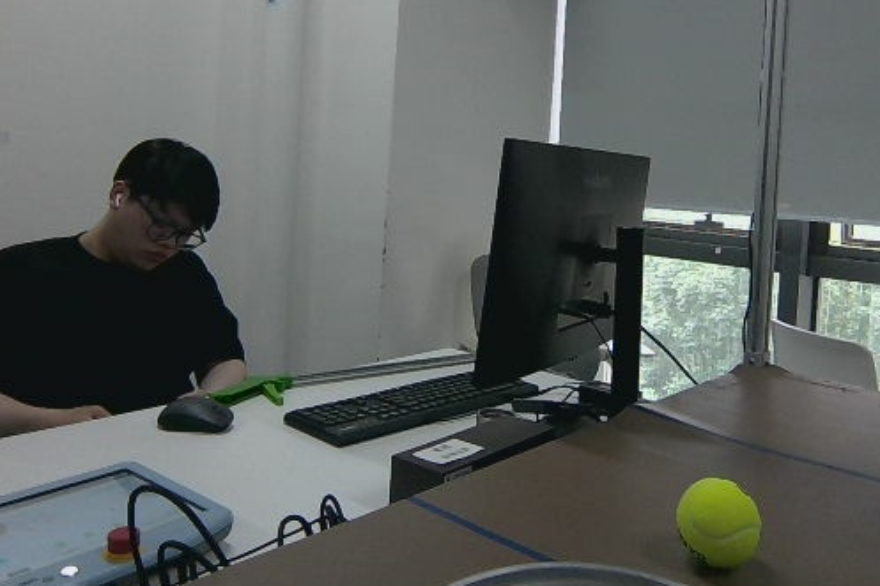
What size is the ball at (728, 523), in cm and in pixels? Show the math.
True size ~ 6.6 cm
Opposite edges: (677, 523), (760, 523)
Size in pixels = 760 - 677 = 83 px
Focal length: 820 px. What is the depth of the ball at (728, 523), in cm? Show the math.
Depth = focal length * true size / size in pixels = 820 * 6.6 / 83 = 65.2 cm
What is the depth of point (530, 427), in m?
1.09
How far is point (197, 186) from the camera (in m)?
1.57
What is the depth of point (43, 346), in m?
1.47
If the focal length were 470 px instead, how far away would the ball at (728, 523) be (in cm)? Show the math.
Depth = focal length * true size / size in pixels = 470 * 6.6 / 83 = 37.4 cm
